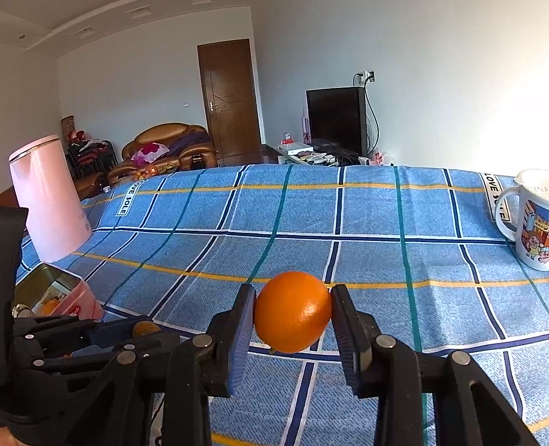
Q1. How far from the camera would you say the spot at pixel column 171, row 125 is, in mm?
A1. 3497 mm

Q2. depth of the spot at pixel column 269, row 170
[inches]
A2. 15.1 in

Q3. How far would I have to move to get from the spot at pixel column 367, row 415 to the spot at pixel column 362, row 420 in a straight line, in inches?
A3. 0.2 in

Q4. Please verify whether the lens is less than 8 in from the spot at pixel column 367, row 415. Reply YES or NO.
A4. YES

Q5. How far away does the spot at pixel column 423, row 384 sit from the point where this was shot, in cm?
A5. 5.8 cm

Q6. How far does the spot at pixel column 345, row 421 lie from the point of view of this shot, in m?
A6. 0.118 m

